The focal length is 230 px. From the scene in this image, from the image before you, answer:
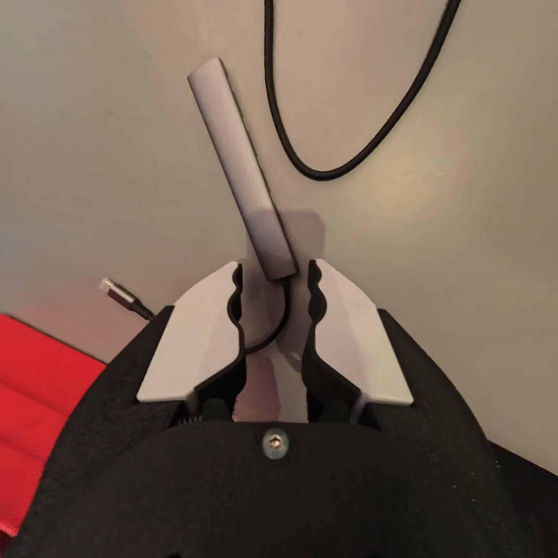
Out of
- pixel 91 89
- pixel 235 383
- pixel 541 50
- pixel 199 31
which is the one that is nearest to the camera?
pixel 235 383

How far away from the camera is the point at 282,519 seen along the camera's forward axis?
4.0cm

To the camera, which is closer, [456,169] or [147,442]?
[147,442]

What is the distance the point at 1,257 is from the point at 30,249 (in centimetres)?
3.9

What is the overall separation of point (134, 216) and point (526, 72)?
0.224 m

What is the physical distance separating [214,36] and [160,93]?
43mm

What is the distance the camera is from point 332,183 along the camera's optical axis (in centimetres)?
13.1

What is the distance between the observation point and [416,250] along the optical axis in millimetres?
130

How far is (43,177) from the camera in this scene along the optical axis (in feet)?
0.575

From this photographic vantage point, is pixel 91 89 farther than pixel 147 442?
Yes

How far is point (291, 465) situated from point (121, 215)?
187mm

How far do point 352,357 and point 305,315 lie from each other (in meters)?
0.084

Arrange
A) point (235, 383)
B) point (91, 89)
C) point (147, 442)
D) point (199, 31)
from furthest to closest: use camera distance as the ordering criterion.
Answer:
point (91, 89) > point (199, 31) > point (235, 383) > point (147, 442)

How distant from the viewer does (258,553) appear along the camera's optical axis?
0.037 metres

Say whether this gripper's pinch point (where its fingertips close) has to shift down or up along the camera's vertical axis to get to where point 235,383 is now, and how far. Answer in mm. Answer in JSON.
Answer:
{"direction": "down", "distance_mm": 41}

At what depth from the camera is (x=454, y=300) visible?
0.434 feet

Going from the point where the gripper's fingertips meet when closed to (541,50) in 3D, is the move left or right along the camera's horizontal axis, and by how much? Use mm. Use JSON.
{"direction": "right", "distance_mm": 111}

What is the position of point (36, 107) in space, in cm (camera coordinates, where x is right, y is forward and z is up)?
(-16.7, 16.1, 11.8)

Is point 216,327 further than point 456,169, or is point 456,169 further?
point 456,169

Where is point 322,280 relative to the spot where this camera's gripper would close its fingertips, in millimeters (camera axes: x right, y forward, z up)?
(21, -35, -9)

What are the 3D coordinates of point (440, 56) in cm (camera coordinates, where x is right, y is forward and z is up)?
(7.4, 10.6, 10.1)

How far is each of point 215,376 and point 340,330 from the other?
4.4 cm

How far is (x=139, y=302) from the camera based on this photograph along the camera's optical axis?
0.605ft

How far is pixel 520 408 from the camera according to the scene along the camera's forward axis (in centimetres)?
13.9

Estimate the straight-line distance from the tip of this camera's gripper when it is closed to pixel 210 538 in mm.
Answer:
118

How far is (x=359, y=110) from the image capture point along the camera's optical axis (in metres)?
0.119

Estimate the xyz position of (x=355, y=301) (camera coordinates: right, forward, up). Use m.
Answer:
(0.032, 0.096, -0.009)
